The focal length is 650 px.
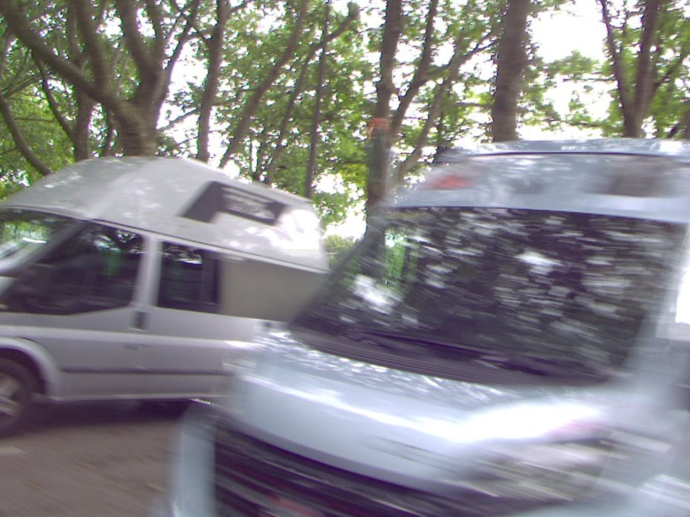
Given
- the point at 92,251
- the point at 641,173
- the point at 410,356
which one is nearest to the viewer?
the point at 410,356

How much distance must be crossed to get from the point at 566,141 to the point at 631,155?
1.63ft

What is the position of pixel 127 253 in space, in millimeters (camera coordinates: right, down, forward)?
(-2181, -29, 7013)

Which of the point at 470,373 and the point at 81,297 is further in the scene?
the point at 81,297

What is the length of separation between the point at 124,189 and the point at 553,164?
4.40m

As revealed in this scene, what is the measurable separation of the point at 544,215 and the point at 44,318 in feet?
14.7

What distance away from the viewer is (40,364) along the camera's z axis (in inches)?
226

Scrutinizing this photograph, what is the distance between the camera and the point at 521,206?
10.3 ft

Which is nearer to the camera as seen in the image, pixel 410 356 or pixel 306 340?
pixel 410 356

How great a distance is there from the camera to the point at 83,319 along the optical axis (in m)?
6.04

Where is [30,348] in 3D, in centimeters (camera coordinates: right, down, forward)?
(-254, 73, 568)

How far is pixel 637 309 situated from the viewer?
11.2ft

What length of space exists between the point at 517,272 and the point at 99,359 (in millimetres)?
3951

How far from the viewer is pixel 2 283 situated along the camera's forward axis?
5.59 metres

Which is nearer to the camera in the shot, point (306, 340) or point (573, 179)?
point (306, 340)

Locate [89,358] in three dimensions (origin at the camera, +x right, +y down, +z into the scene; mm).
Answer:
(-2228, 863, 6062)

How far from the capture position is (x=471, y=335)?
273cm

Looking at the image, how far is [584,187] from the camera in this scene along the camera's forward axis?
3.05 meters

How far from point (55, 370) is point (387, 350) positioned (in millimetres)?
4166

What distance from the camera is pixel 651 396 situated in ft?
6.72

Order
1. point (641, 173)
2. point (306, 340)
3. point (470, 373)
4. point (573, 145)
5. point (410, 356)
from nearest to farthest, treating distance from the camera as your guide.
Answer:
1. point (470, 373)
2. point (410, 356)
3. point (306, 340)
4. point (641, 173)
5. point (573, 145)

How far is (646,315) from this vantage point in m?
3.38

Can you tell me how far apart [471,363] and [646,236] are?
39.9 inches
